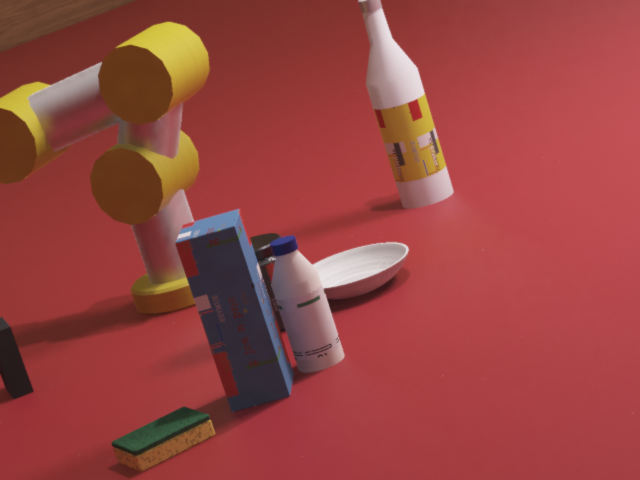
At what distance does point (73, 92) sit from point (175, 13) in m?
3.13

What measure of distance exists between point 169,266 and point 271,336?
1.706ft

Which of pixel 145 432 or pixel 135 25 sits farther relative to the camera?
pixel 135 25

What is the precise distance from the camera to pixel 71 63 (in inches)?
209.91

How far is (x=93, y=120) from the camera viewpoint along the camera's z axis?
8.521ft

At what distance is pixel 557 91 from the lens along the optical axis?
322.1cm

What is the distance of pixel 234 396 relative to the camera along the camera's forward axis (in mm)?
2173

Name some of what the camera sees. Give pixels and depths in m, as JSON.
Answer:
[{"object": "bottle", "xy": [304, 308], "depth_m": 2.207}]

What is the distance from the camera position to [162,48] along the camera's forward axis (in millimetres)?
2546

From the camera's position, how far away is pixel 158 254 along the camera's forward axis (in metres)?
2.65

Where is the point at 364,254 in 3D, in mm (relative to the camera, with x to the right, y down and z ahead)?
(58, 19, 2548)

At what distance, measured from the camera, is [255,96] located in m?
4.01

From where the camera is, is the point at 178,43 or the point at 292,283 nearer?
the point at 292,283

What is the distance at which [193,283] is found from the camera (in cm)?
213.9

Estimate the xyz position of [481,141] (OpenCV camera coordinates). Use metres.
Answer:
(0.251, -0.153, 3.047)

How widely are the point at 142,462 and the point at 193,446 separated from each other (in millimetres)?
62

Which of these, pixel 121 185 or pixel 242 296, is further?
pixel 121 185

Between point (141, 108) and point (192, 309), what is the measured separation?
0.28 m
